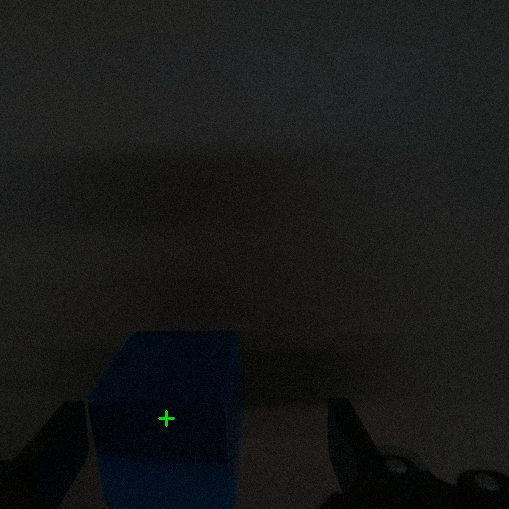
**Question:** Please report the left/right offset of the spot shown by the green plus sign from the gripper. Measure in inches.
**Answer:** 0.5 left

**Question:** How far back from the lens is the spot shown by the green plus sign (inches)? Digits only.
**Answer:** 5.3

